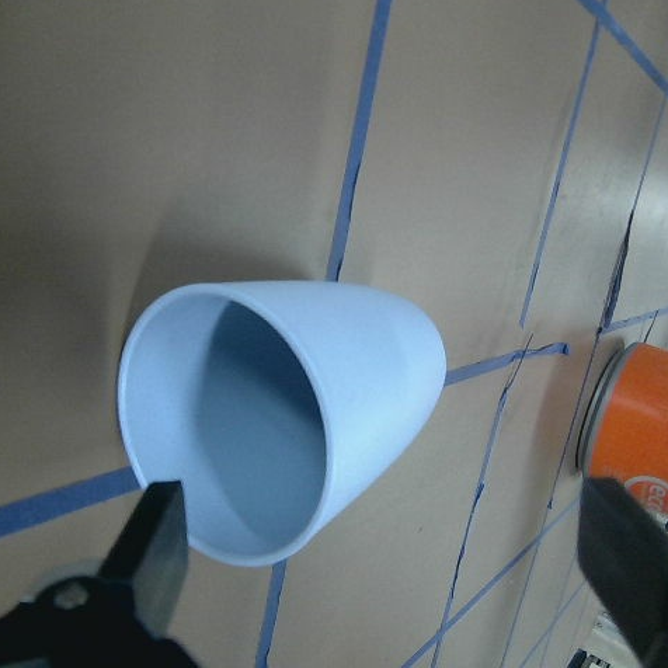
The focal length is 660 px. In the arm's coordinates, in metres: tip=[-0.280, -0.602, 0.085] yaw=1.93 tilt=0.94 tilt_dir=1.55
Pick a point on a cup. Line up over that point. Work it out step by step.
Cup: at (271, 395)
Going straight down, the gripper lands at: (339, 466)
Error right in the image ≈ 0.045 m (as if seen from straight overhead; perspective puts the point's pixel left of the landing spot)
Error up in the image ≈ -0.032 m (as if seen from straight overhead; perspective puts the point's pixel above the landing spot)
Image right, in the arm's axes = (cos(yaw), sin(yaw)) = (cos(1.93), sin(1.93)) = (-0.352, 0.936)
Image up, in the arm's axes = (-sin(yaw), cos(yaw)) = (-0.936, -0.352)
Move = error right · image right + error up · image up = 0.045 · (-0.352, 0.936) + (-0.032) · (-0.936, -0.352) = (0.014, 0.053) m
Goal = tip + move = (-0.280, -0.602) + (0.014, 0.053) = (-0.266, -0.549) m
Length of the move = √(0.014² + 0.053²) = 0.055 m
Lined up before moving (within 0.02 m)? 0.055 ≥ 0.02, so no
